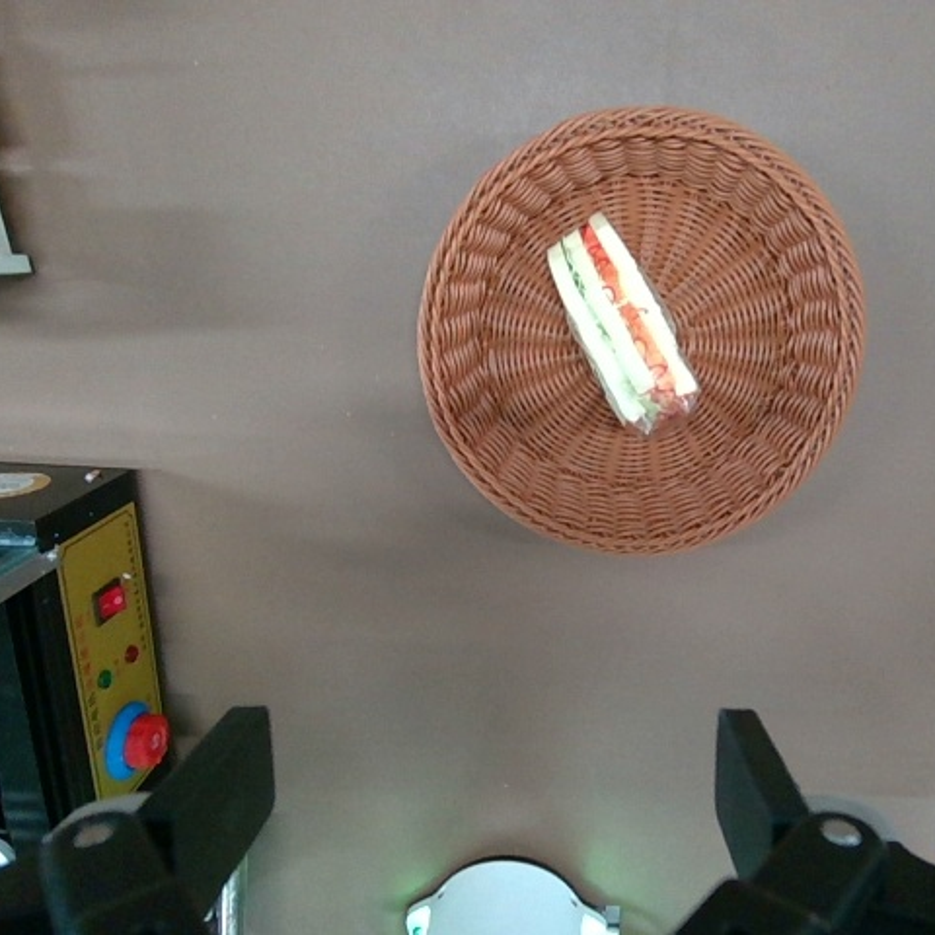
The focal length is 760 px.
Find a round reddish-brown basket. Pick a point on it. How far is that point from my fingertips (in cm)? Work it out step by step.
Where the fingertips would meet: pixel (500, 719), depth ~ 16.3 cm
Round reddish-brown basket: pixel (513, 448), depth ~ 55.6 cm
Ahead = object depth - fingertip depth = 55.6 - 16.3 = 39.3 cm
Right of the fingertips ~ -2.0 cm
Down from the fingertips ~ -7.4 cm
Straight-line distance = sqrt(ahead**2 + right**2 + down**2) = sqrt(39.3**2 + (-2.0)**2 + (-7.4)**2) = 40.0 cm
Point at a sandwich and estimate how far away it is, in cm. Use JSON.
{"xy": [622, 326], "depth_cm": 45.3}
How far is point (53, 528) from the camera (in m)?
0.491
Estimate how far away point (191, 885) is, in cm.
11.6
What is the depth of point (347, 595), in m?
0.618
